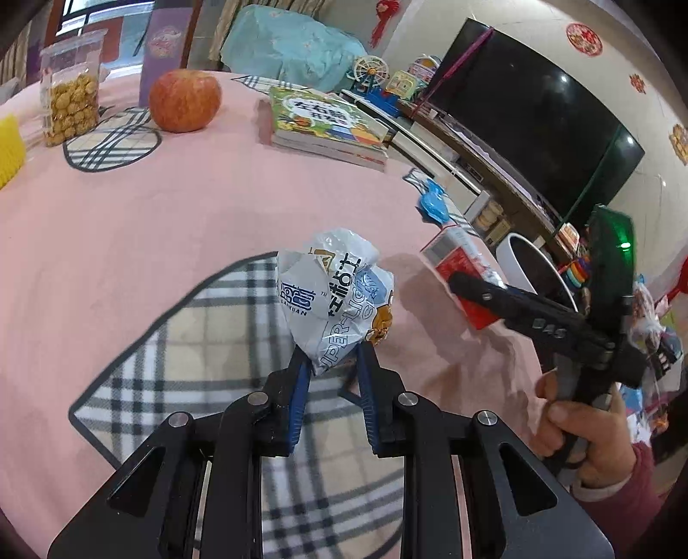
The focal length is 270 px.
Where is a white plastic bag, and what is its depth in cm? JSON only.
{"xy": [335, 297], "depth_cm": 11.3}
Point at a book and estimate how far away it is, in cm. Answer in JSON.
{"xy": [309, 117], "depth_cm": 30.7}
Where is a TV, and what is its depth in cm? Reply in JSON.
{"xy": [512, 101], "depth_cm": 90.6}
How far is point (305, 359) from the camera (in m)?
0.102
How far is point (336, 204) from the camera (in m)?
0.249
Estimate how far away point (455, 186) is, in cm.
118.9
